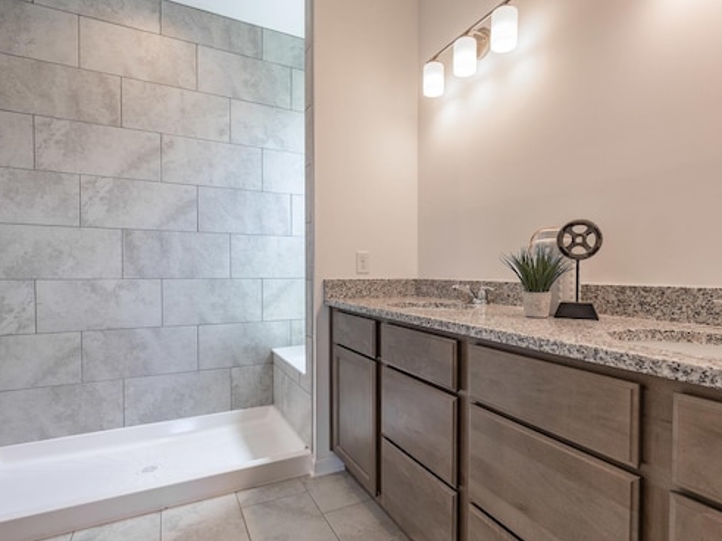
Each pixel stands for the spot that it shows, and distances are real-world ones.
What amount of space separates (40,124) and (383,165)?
6.26ft

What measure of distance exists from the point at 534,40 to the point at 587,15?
225mm

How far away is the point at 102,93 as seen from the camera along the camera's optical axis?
2442 millimetres

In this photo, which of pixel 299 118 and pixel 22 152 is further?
pixel 299 118

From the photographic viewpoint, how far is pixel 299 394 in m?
2.28

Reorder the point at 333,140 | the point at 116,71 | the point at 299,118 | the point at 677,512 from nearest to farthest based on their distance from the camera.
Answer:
the point at 677,512 < the point at 333,140 < the point at 116,71 < the point at 299,118

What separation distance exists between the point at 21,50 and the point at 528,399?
9.91 ft

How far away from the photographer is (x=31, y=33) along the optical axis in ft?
7.61

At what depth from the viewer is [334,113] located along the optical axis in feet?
6.71

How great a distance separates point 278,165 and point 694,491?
9.05ft

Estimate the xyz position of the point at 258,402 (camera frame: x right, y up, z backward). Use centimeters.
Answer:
(-71, -92, -281)

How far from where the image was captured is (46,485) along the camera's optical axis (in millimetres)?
2051

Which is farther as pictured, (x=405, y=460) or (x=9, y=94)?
(x=9, y=94)

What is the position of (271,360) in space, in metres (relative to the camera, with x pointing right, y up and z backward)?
(-0.63, -0.64, -2.85)

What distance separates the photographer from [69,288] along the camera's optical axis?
238cm

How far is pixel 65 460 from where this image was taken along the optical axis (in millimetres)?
2294

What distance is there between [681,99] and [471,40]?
0.91 metres

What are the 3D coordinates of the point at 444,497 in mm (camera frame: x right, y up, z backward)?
(250, -672, -1154)

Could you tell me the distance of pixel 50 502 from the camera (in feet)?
6.19

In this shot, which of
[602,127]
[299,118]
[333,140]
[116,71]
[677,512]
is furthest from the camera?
[299,118]

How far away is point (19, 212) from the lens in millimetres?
2284

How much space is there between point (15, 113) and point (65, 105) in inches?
9.2

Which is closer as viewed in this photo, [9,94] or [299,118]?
[9,94]
